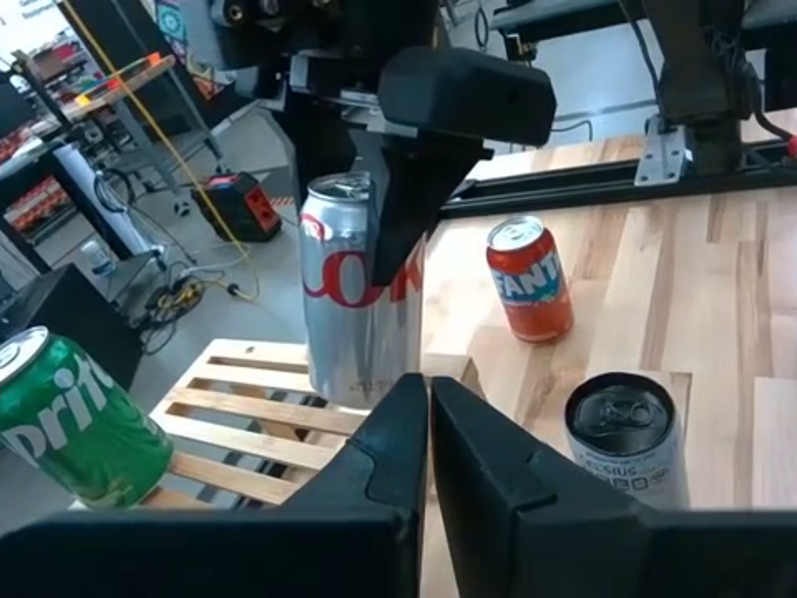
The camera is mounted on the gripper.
Operator: With focus locked on the Diet Coke can at pixel (364, 318), does the red can at pixel (523, 251) sit in front of the focus or behind the focus?
Robot: behind the focus
Operator: If the Diet Coke can at pixel (364, 318) shifted slightly left in the frame, would the horizontal distance between the Diet Coke can at pixel (364, 318) and the red can at pixel (523, 251) shrink?
Robot: no
Operator: Would it be false to say the red can at pixel (523, 251) is to the left of the Diet Coke can at pixel (364, 318) from the camera's view?
Robot: yes
